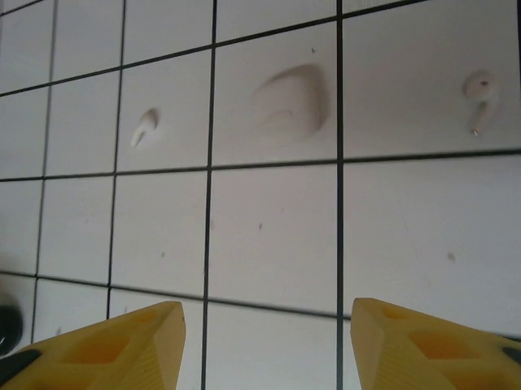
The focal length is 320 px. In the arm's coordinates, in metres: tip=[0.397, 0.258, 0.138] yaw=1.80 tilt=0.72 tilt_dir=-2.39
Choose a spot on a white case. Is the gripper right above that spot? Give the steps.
White case: pixel (291, 101)
Spot straight below the gripper: (344, 276)
Error right in the image: about -0.028 m
Error up in the image: about 0.121 m
Image right, in the arm's axes = (cos(yaw), sin(yaw)) = (cos(1.80), sin(1.80)) = (-0.227, 0.974)
Image up, in the arm's axes = (-sin(yaw), cos(yaw)) = (-0.974, -0.227)
Move = error right * image right + error up * image up = -0.028 * (-0.227, 0.974) + 0.121 * (-0.974, -0.227) = (-0.111, -0.055) m
Target = tip + move = (0.397, 0.258) + (-0.111, -0.055) = (0.286, 0.203) m
Length of the move = sqrt((-0.111)^2 + (-0.055)^2) = 0.124 m
Lined up (within 0.02 m)? 0.124 >= 0.02, so no
